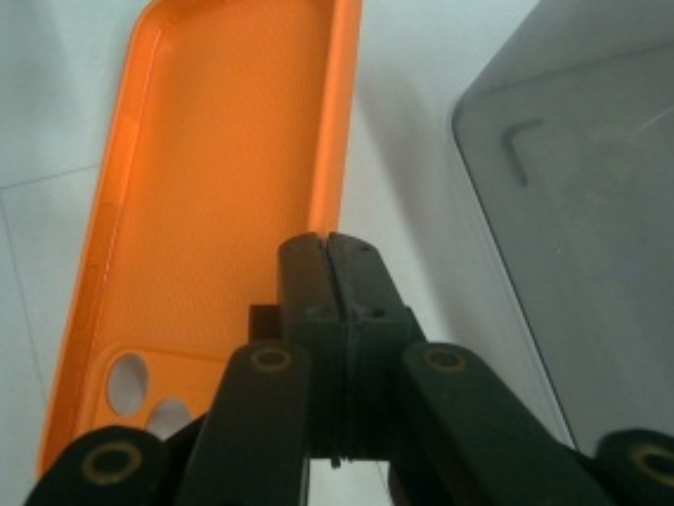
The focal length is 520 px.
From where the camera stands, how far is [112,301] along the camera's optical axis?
0.14m

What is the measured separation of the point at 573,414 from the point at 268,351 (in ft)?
0.46

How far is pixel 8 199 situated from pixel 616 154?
0.17m

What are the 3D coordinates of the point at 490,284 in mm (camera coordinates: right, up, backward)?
(52, -11, -185)

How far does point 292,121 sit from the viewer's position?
125 mm

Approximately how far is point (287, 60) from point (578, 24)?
0.07 m

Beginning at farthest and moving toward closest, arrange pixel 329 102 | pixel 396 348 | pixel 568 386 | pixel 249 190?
pixel 568 386
pixel 249 190
pixel 329 102
pixel 396 348

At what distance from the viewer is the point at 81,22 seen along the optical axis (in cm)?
17.4

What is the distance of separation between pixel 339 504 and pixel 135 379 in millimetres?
74

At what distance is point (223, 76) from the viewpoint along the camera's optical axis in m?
0.14

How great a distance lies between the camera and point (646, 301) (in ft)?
0.43

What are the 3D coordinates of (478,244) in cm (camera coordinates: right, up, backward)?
(4.9, 0.3, -18.8)

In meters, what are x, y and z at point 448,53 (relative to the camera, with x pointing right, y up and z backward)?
(0.042, 0.076, -0.202)

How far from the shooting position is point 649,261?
0.13 metres

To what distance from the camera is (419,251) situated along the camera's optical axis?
0.18 m

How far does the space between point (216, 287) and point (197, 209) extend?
0.03 meters

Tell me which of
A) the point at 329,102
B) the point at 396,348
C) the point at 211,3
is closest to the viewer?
the point at 396,348

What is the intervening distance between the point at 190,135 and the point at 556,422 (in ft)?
0.49

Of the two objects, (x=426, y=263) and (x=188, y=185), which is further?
(x=426, y=263)

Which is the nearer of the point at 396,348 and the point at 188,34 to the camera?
the point at 396,348

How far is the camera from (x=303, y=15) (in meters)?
0.13

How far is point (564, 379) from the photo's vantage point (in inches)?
6.84

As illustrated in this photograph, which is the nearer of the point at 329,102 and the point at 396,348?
the point at 396,348
